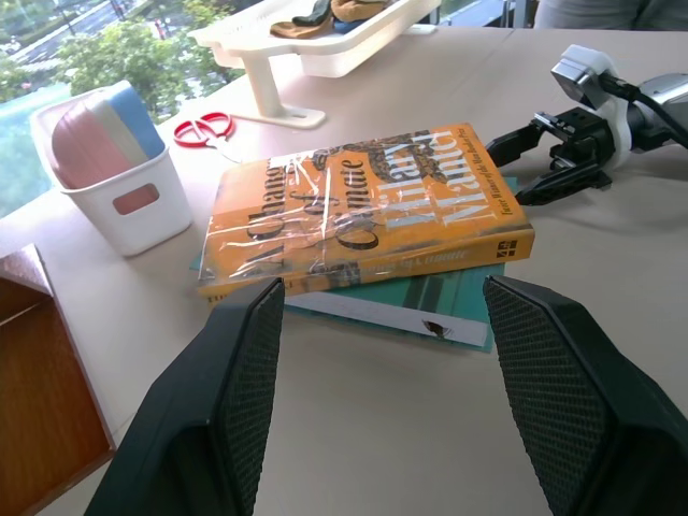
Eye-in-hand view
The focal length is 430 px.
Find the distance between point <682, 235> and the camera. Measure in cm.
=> The depth is 34.7 centimeters.
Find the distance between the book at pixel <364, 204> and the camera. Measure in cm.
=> The depth is 31.5 centimeters.
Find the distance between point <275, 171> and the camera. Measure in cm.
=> The depth is 37.1 centimeters.
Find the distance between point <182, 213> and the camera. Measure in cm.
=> The depth is 42.5 centimeters.
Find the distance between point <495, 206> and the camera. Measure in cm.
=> The depth is 28.7 centimeters.
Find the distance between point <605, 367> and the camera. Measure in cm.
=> The depth is 6.4 centimeters.
